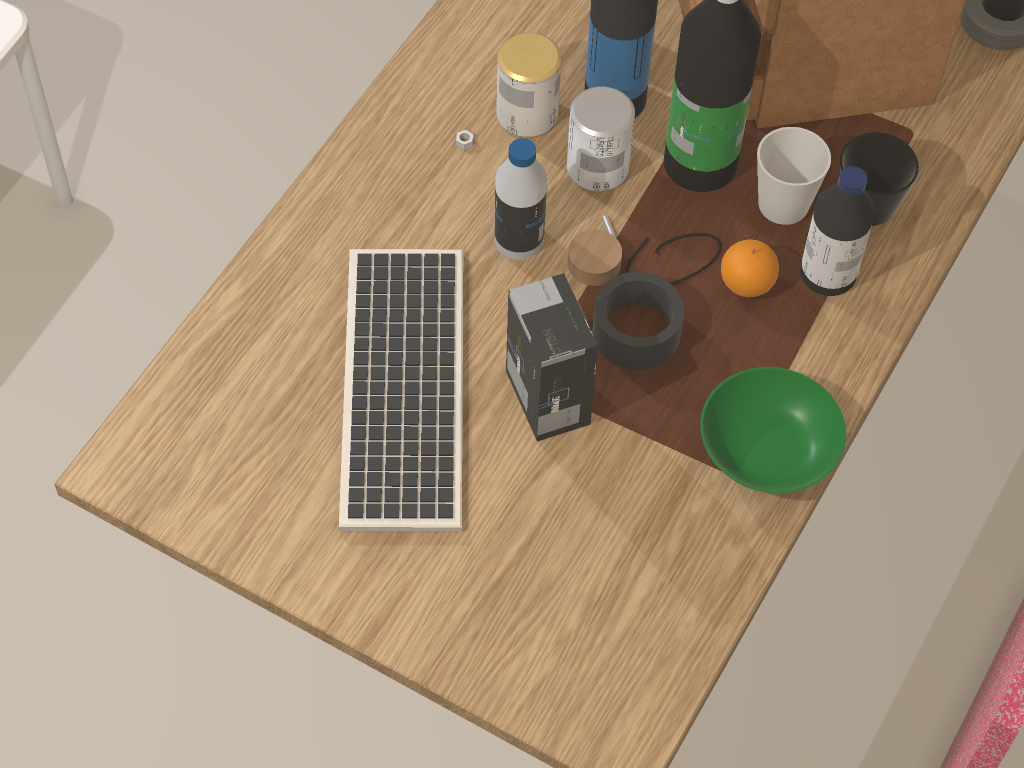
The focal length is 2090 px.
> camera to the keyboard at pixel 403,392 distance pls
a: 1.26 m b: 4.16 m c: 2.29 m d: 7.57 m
c
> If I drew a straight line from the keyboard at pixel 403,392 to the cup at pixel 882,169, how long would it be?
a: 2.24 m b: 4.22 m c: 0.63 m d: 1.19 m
c
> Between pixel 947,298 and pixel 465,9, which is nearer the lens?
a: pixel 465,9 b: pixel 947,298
a
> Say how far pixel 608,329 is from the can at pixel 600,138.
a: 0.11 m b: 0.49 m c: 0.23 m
c
